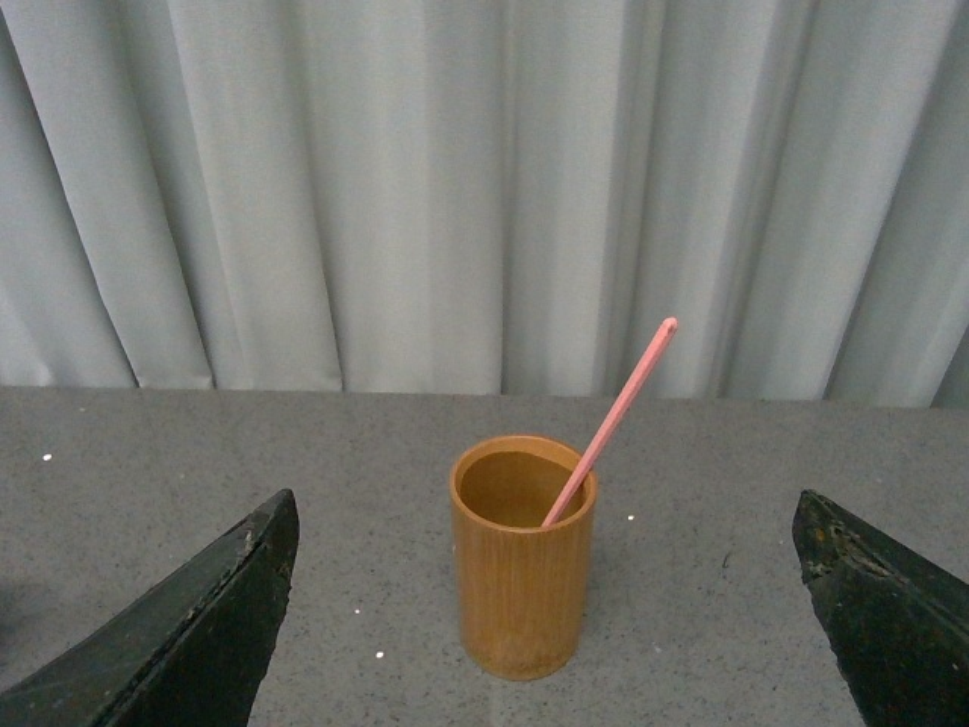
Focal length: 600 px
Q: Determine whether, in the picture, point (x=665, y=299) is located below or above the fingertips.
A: above
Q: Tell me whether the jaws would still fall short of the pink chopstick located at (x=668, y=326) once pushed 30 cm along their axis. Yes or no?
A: no
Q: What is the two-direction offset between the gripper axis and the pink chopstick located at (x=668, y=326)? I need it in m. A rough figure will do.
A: right 0.08 m, down 0.06 m
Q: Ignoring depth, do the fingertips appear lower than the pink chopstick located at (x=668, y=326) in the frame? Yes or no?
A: yes
